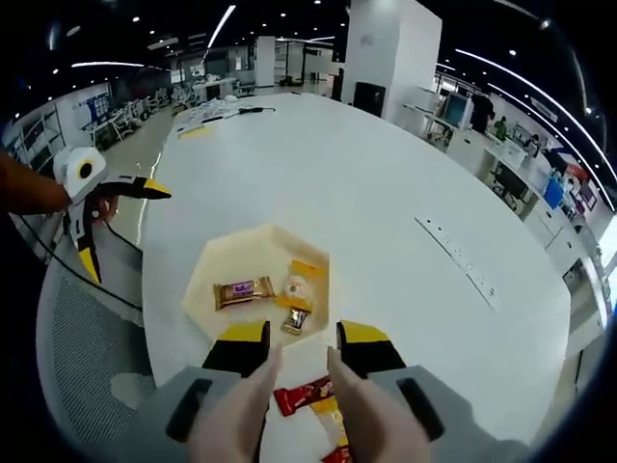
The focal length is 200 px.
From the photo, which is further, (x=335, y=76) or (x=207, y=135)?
(x=335, y=76)

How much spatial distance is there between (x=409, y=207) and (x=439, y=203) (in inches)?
4.95

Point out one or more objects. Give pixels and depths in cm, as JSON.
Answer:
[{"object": "long bar", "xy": [241, 291], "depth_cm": 25.8}, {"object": "red wrapped bar", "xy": [303, 394], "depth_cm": 18.2}, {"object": "wide white table", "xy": [386, 183], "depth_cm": 50.6}, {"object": "yellow wrapper", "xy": [307, 286], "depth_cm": 26.9}]

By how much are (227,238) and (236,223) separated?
7.0 cm

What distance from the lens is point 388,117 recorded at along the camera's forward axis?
2.293m

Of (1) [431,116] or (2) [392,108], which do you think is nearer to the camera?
(1) [431,116]

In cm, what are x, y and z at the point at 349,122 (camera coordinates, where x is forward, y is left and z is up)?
(87.5, -21.2, 53.8)

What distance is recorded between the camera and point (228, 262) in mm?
309

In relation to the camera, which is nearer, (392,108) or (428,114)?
(428,114)

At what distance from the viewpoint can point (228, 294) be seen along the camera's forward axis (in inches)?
10.10

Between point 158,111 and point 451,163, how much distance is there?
777.2 cm

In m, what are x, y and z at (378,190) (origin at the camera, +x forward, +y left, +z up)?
(0.480, -0.181, 0.107)

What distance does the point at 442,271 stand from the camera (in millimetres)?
321

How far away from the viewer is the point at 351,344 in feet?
0.269

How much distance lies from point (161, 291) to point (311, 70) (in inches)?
268.10

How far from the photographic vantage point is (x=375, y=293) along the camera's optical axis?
11.47 inches

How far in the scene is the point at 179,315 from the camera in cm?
24.2

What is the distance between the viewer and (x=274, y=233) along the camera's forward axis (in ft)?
1.098
